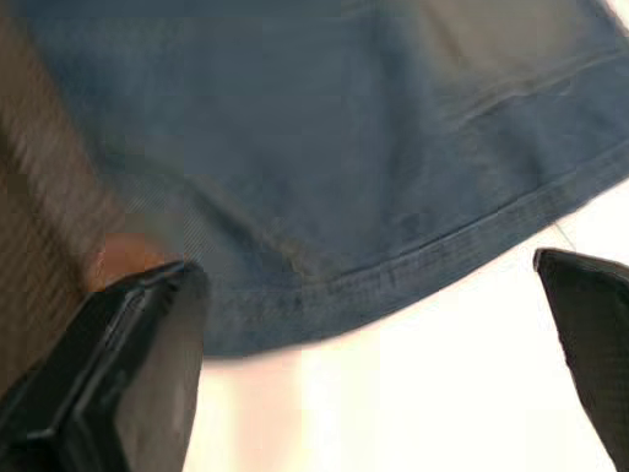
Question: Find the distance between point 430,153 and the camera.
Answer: about 0.229 metres

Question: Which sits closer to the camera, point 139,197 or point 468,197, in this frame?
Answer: point 139,197

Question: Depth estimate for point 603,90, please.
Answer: about 0.299 metres

